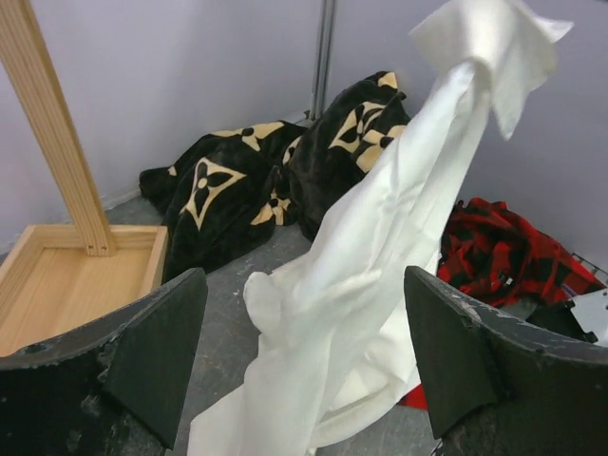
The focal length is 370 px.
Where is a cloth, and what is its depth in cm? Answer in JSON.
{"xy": [222, 199], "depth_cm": 67.6}
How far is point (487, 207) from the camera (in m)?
0.678
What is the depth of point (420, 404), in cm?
51.9
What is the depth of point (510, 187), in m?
0.791
